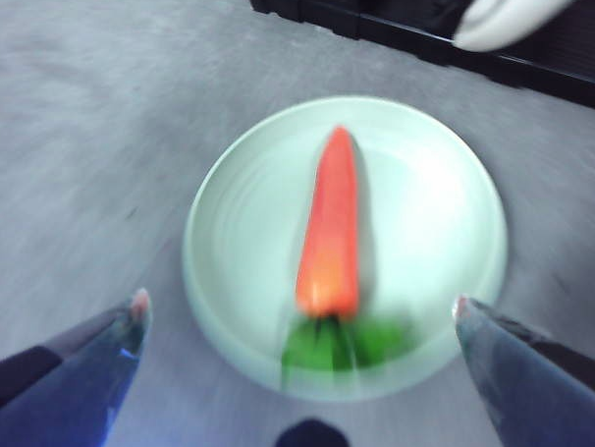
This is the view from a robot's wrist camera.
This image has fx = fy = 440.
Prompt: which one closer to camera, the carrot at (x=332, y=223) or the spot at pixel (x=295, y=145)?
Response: It looks like the carrot at (x=332, y=223) is nearer.

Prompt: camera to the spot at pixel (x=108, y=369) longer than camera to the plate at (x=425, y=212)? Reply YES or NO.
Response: NO

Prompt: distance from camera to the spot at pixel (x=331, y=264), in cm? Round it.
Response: I'd say 25 cm.

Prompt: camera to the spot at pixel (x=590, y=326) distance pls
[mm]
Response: It's roughly 249 mm from the lens.

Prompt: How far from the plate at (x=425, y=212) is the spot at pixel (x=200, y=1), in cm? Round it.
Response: Straight line: 29 cm.

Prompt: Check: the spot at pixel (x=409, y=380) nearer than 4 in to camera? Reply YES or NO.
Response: NO

